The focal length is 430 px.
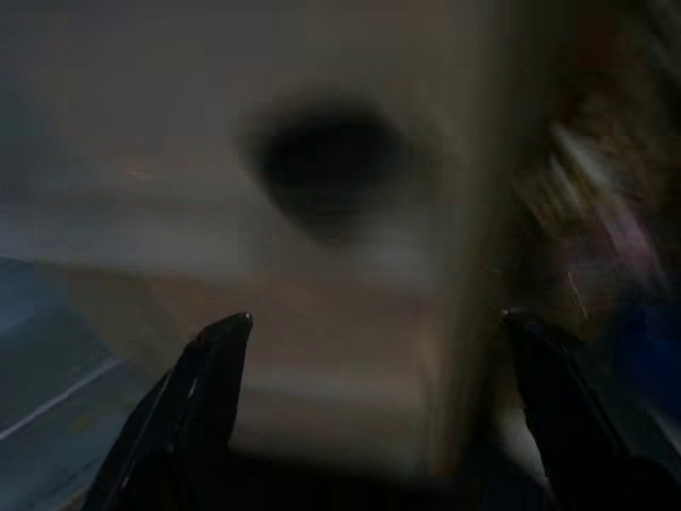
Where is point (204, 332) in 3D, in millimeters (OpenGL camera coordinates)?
(-30, -18, -94)

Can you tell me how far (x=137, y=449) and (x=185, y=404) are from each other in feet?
0.033

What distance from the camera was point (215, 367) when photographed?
8.6cm

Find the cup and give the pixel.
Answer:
(334, 160)

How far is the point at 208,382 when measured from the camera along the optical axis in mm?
81

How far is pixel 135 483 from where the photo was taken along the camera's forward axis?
66mm

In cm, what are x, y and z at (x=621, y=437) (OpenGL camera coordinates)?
(4.4, -2.9, -6.8)

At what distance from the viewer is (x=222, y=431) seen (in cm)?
8.8

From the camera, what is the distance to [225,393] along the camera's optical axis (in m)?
0.090

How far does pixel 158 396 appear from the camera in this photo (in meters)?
0.077

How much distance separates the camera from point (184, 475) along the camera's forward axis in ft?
0.235

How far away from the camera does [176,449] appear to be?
0.224 ft
